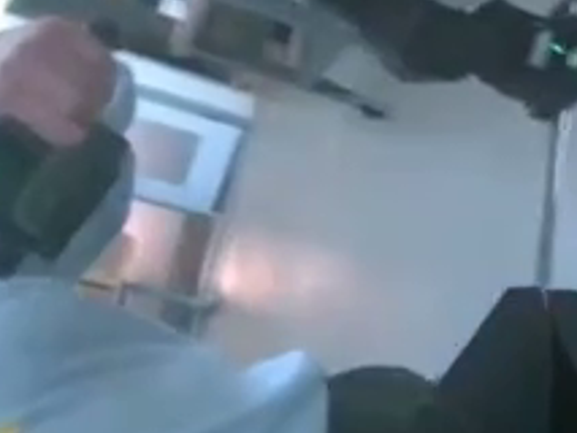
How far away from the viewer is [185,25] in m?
3.74

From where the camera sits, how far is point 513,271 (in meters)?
2.34

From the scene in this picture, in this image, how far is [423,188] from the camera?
3108 millimetres

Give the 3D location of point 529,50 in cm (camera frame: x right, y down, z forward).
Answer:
(19.4, -13.5, 68.6)

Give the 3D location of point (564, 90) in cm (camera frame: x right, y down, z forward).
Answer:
(22.7, -10.4, 69.4)

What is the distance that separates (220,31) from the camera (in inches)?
147.61

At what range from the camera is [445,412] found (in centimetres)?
7.0

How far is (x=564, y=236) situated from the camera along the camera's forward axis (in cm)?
216.8

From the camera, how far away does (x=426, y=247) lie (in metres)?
2.95

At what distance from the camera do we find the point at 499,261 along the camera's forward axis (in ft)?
7.97

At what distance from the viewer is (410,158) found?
326.8 centimetres
